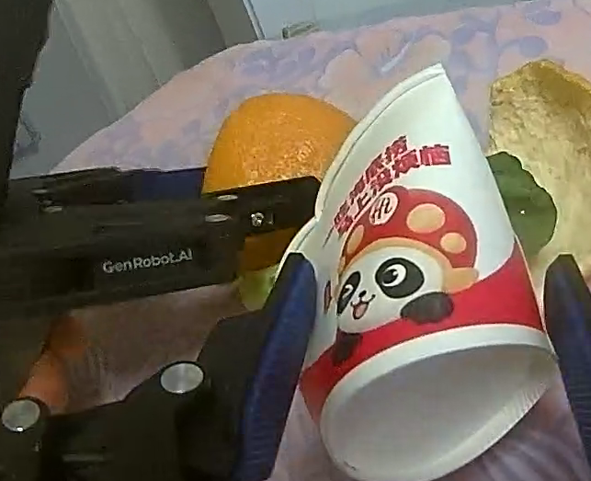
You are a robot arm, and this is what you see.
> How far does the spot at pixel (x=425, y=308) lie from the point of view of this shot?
10.0 centimeters
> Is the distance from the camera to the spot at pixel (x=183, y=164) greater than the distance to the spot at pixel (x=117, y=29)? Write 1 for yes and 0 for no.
0
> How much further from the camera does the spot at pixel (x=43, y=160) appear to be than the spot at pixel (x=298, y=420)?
172.9 centimeters
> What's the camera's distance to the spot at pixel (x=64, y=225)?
15.2 centimeters
